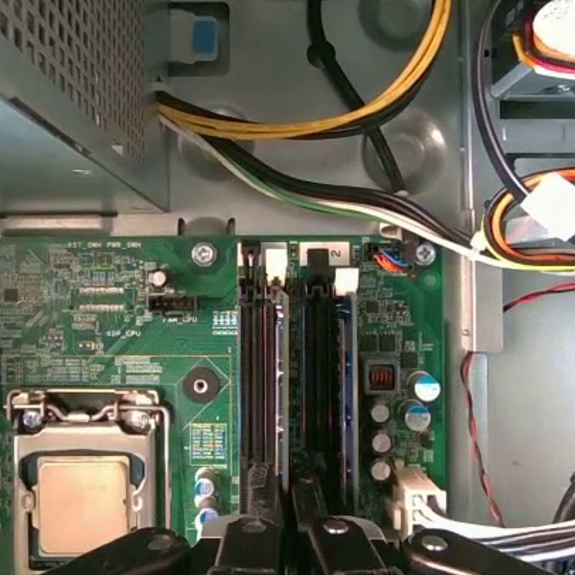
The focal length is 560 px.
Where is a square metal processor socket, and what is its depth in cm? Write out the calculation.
Position in the image: (82, 490)
Opposite edges: (36, 507), (128, 507)
Apparent size = 128 - 36 = 92 px
True size ≈ 3.0 cm
Depth = focal length × true size / apparent size = 560 × 3.0 / 92 = 18.3 cm
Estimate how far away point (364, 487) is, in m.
0.174
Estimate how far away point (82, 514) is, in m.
0.179
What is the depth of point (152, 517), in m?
0.180
